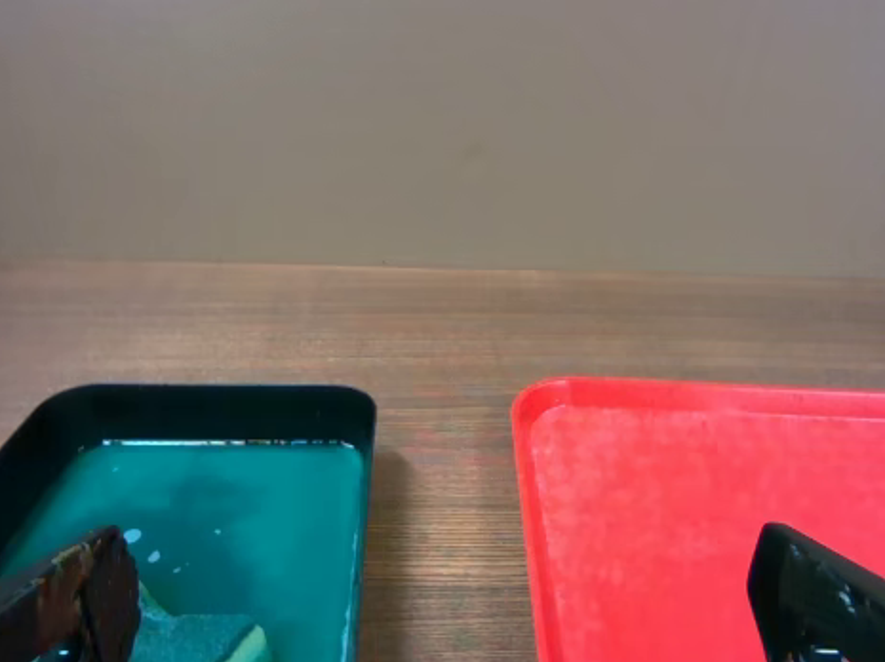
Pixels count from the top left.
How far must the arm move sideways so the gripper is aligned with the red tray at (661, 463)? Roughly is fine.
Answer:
Right 13 centimeters
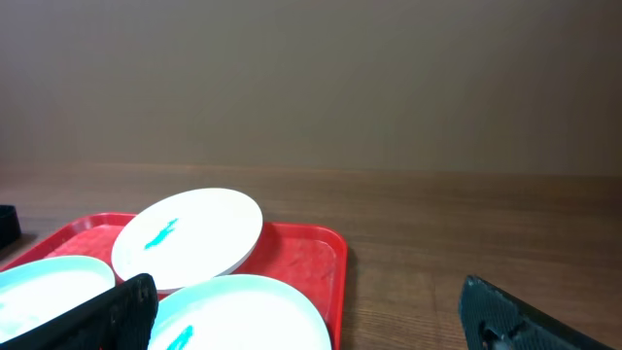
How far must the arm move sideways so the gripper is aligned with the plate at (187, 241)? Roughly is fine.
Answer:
Left 16 centimeters
